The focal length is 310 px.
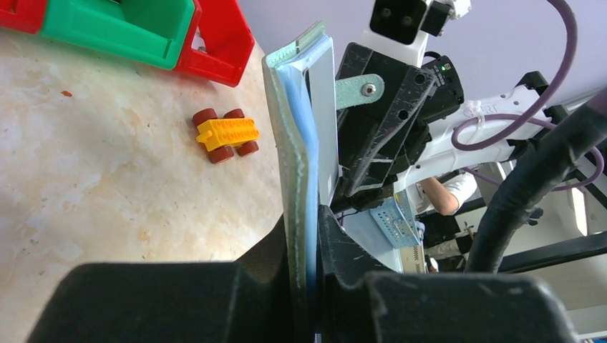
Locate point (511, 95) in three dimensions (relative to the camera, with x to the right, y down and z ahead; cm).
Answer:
(27.9, -10.5, 42.1)

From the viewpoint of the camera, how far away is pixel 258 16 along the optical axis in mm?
680

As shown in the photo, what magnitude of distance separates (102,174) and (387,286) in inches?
10.52

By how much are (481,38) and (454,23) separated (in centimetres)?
7.8

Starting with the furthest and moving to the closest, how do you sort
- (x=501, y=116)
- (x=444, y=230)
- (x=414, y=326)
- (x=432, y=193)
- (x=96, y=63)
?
1. (x=444, y=230)
2. (x=432, y=193)
3. (x=501, y=116)
4. (x=96, y=63)
5. (x=414, y=326)

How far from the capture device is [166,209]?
11.13 inches

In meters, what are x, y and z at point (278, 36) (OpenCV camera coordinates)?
(-0.070, -0.310, 0.705)

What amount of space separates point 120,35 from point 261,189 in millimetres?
251

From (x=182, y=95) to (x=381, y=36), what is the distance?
23.8cm

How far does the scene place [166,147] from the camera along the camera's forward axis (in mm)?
312

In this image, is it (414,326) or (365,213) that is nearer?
(414,326)

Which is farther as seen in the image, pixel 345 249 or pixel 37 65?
pixel 37 65

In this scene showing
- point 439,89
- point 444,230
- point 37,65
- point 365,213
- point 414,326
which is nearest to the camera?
point 414,326

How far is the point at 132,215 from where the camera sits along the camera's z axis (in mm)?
250

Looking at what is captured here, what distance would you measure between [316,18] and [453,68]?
450mm

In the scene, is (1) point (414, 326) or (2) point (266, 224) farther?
(2) point (266, 224)

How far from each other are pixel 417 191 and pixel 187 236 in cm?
140.6

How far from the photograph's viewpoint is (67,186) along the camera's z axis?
0.703 ft

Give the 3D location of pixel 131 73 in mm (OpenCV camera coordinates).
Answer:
(-178, -98, 307)

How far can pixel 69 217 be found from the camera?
20.8cm

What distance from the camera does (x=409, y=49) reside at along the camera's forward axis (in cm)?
25.8

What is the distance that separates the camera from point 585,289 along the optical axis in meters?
2.990

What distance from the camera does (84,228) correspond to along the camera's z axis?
0.703 feet
